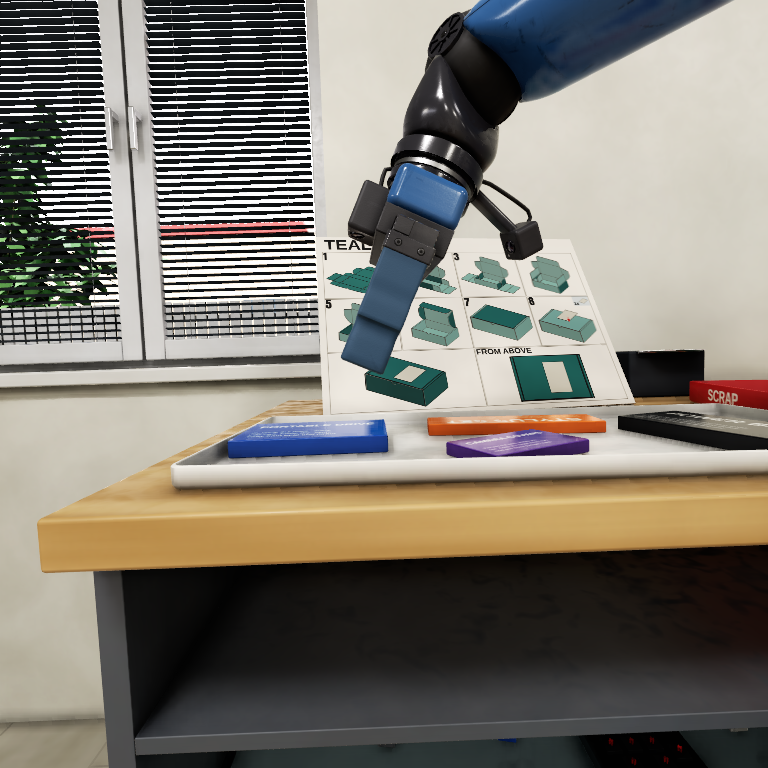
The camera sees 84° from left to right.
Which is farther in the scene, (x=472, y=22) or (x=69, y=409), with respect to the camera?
(x=69, y=409)

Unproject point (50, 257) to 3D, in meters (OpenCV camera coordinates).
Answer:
(-1.028, -0.390, 1.297)

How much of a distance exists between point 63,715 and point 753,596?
1.60 meters

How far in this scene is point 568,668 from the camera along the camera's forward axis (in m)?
0.32

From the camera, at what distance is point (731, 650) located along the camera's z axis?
33.0cm

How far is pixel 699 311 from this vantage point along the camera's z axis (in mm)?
854

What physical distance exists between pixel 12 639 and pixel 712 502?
1.61 m

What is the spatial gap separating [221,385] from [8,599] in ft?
2.68

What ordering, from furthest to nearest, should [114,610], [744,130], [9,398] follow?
[9,398]
[744,130]
[114,610]

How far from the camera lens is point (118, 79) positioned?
4.126ft

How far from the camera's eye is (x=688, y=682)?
300 mm

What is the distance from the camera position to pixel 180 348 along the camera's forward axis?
4.296 feet

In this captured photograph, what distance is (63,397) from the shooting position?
109.5 cm

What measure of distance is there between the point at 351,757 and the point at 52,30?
1.91 metres

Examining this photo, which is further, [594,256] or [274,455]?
[594,256]

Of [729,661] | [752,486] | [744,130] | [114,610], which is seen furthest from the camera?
[744,130]

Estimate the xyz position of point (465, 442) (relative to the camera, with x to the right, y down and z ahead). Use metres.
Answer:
(0.060, 0.043, 0.310)

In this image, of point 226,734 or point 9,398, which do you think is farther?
point 9,398

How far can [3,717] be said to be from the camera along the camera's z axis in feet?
3.76

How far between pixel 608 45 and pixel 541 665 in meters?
0.42

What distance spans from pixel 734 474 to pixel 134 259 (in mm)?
1490

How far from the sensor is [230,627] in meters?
0.38

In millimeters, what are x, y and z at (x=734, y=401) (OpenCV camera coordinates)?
(409, 20, 491)
